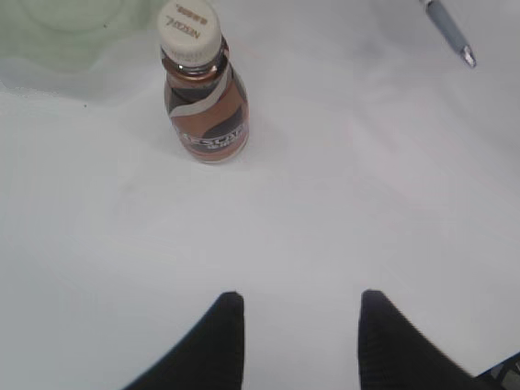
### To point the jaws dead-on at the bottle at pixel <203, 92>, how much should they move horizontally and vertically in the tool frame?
Left by 5.9 cm, up by 3.8 cm.

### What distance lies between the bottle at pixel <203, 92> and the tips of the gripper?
19.2 cm.

